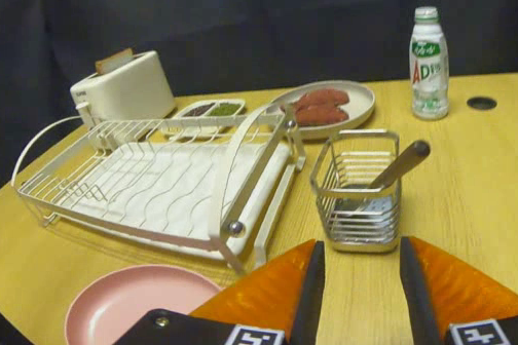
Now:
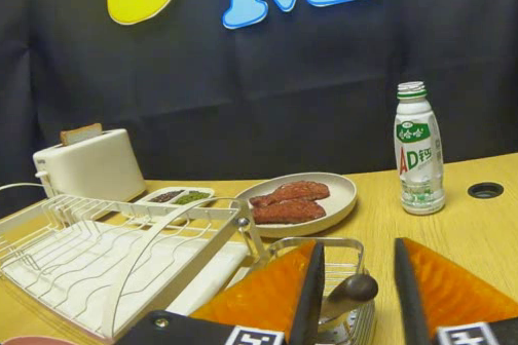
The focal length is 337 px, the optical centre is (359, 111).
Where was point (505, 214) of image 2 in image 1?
[497, 125]
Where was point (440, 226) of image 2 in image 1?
[444, 131]
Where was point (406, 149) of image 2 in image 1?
[419, 63]
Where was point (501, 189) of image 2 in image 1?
[494, 103]
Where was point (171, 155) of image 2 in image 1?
[197, 71]
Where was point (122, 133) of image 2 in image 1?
[153, 55]
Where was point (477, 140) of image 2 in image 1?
[478, 58]
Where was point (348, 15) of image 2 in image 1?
out of view
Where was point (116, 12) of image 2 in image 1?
out of view
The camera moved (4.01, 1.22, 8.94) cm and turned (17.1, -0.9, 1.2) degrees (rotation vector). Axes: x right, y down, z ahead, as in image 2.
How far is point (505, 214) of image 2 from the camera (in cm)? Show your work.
Match in image 1: (497, 125)
Lens distortion: too large to triangulate
Depth by eye ≈ 36.7 cm
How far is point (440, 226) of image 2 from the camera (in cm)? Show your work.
Match in image 1: (444, 131)
Lens distortion: too large to triangulate
Depth by eye ≈ 37.3 cm
